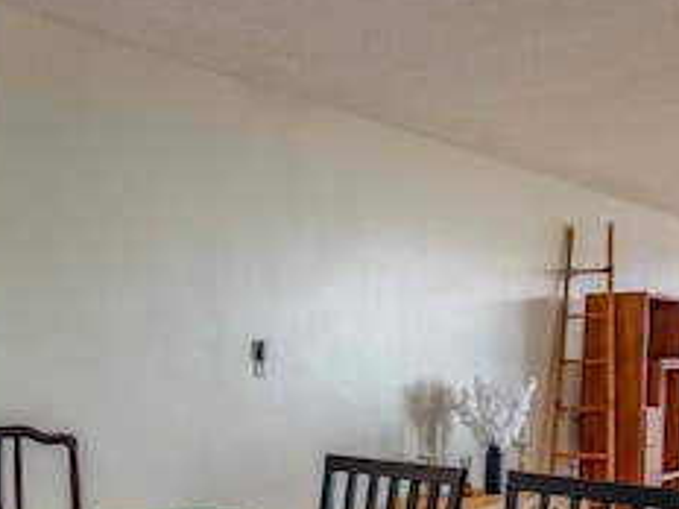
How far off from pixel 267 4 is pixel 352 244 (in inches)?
56.2

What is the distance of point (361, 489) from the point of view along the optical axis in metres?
4.03

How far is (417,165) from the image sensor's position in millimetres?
4637

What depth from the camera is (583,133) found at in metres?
4.47

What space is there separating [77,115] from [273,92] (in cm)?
92

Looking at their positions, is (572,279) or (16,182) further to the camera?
(572,279)

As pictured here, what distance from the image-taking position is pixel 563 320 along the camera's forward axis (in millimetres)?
5510

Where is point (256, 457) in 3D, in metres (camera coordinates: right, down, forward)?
(-0.34, 0.86, 3.76)

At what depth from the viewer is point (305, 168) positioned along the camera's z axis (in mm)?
4109

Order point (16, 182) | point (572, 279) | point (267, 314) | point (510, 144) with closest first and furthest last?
point (16, 182), point (267, 314), point (510, 144), point (572, 279)

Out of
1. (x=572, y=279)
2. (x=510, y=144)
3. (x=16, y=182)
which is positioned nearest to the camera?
(x=16, y=182)

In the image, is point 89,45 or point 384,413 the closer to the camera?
point 89,45

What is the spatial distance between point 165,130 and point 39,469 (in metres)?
1.36

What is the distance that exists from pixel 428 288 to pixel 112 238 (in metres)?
1.78

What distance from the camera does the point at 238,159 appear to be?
3856 mm

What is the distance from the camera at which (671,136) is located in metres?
4.43

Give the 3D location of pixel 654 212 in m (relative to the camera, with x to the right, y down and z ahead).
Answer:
(2.28, -0.30, 6.40)

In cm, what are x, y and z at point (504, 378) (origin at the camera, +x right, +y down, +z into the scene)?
(95, 72, 503)

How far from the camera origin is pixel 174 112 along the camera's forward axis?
3666mm

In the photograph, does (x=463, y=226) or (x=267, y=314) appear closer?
(x=267, y=314)

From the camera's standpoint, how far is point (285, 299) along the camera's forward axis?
13.0 ft

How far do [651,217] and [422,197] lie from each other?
2506mm

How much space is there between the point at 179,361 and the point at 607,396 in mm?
2794
